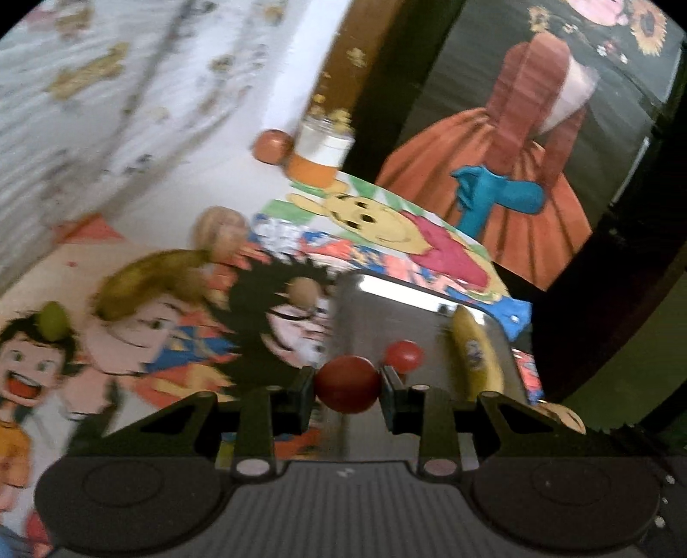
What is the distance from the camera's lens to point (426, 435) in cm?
7.2

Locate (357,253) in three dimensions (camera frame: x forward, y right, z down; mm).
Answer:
(366, 16, -30)

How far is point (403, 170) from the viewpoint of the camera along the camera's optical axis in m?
0.759

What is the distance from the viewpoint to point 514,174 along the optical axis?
688 mm

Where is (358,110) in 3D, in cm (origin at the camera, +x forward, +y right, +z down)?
(59.0, 3.0, -34.6)

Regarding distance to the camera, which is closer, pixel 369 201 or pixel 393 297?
pixel 393 297

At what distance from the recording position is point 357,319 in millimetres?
292

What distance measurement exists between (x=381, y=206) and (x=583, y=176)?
596mm

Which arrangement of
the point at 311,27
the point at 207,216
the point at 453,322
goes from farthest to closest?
1. the point at 311,27
2. the point at 453,322
3. the point at 207,216

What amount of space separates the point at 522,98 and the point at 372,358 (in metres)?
0.720

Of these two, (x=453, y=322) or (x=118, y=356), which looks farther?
(x=453, y=322)

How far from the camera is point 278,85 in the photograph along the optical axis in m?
0.495

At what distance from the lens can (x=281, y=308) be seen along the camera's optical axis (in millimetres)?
268

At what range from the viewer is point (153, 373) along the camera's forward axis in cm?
17.0

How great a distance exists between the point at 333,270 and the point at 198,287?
15.2cm

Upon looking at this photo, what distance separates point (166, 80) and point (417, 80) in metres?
0.596

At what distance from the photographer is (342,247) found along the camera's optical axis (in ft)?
1.201

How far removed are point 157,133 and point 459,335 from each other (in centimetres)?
36.2

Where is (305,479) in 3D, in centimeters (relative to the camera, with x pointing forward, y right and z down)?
(5.3, -0.8, 3.9)

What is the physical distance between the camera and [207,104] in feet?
0.966

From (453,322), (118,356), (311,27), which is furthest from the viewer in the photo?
(311,27)

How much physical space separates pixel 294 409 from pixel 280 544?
65 mm

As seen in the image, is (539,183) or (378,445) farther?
(539,183)
